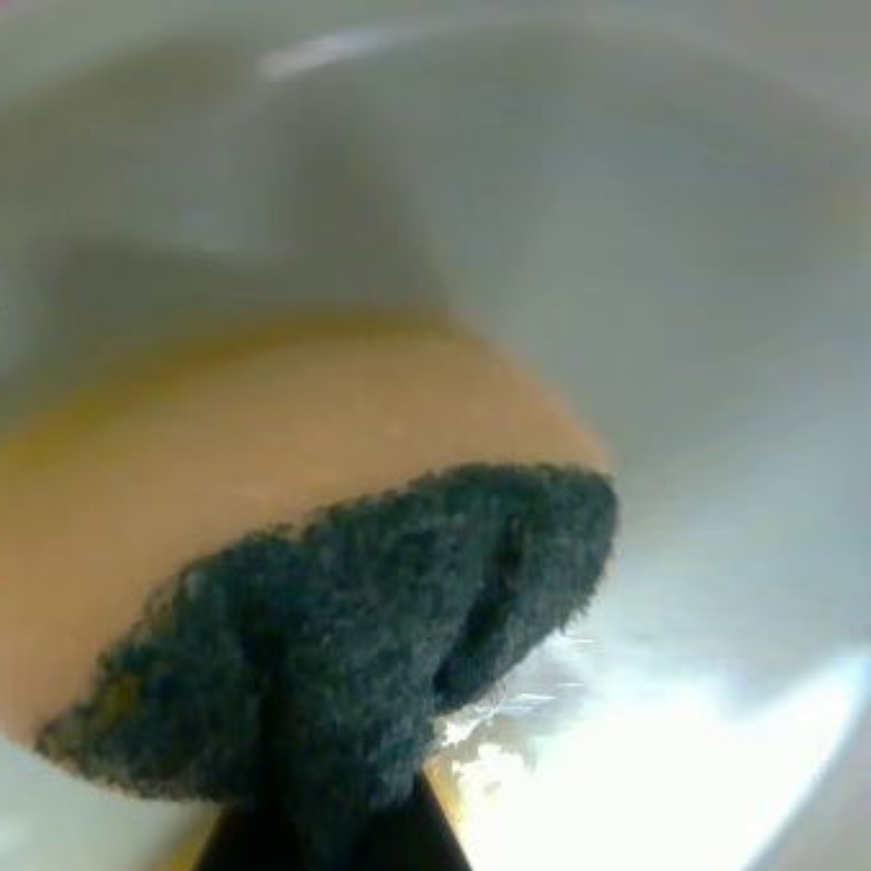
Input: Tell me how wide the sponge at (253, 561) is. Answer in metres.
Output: 0.050
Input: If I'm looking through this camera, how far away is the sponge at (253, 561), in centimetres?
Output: 7.5
